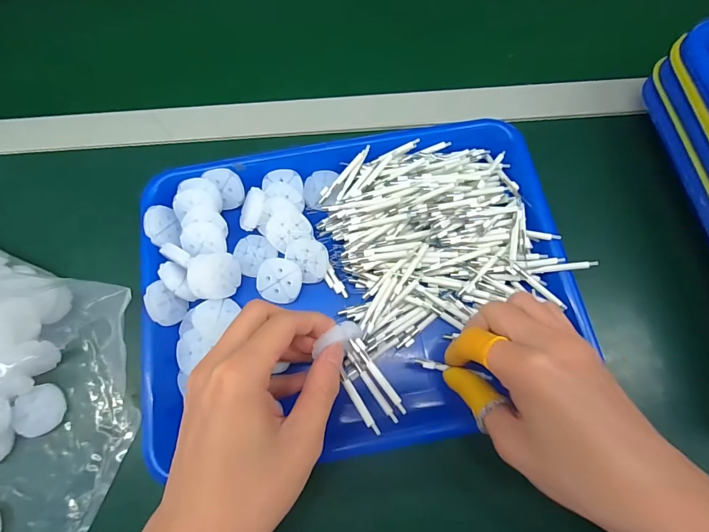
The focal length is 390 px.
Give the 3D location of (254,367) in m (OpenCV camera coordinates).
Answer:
(-0.051, 0.051, 0.196)

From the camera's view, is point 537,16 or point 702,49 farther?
point 537,16

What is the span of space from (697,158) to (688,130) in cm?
2.5

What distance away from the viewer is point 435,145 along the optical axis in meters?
0.34

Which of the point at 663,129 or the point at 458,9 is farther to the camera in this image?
the point at 458,9

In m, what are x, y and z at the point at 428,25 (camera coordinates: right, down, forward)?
(0.143, -0.466, 0.747)

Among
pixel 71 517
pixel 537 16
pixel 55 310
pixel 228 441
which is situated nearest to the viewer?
pixel 228 441

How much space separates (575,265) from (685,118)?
157 mm

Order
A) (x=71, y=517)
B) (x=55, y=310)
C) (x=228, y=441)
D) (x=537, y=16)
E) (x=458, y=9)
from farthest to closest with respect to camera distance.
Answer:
(x=458, y=9), (x=537, y=16), (x=55, y=310), (x=71, y=517), (x=228, y=441)

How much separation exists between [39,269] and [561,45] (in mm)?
785

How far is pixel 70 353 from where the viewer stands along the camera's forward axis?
310mm

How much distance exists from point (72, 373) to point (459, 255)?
0.32 metres

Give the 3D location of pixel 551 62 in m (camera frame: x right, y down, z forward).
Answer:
(0.340, -0.351, 0.665)

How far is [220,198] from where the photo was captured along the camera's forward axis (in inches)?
12.85

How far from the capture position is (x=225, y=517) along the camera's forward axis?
0.586 feet

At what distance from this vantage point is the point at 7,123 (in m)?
0.41

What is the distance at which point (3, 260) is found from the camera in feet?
1.02

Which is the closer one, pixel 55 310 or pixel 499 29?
pixel 55 310

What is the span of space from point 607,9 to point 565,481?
69.2cm

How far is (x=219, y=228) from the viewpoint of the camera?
0.31m

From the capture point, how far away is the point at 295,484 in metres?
0.20

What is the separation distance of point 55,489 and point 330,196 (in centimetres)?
30.0

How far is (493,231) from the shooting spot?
314 mm
